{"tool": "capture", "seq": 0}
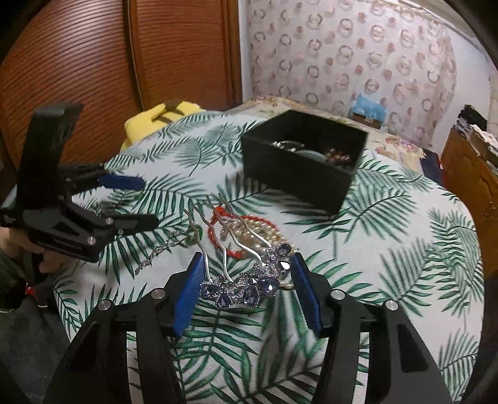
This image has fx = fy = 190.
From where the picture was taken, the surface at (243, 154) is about 0.218 metres away.
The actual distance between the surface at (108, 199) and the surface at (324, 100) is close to 2.132 metres.
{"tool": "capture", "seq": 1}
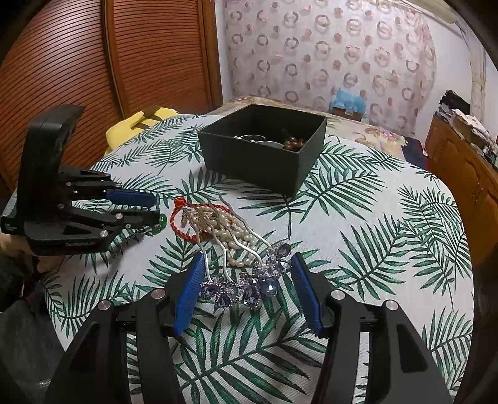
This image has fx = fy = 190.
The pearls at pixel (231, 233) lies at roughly 0.168 metres from the camera.
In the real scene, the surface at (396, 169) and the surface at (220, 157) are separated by 0.268 metres, point to point.
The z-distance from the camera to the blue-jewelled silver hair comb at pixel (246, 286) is 0.116 metres.
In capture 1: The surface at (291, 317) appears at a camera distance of 0.121 metres.
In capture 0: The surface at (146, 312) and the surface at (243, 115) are 0.413 metres apart.
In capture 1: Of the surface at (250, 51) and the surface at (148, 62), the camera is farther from the surface at (250, 51).
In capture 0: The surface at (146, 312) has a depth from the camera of 0.062 metres.
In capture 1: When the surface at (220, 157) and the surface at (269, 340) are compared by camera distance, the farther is the surface at (220, 157).
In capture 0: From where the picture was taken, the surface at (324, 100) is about 1.699 metres away.
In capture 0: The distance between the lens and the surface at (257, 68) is 1.813 metres.
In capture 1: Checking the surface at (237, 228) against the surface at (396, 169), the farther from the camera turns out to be the surface at (396, 169).
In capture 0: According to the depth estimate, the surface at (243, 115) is 0.389 metres from the camera.
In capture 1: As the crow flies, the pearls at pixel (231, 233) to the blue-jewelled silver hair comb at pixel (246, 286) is 0.061 metres.
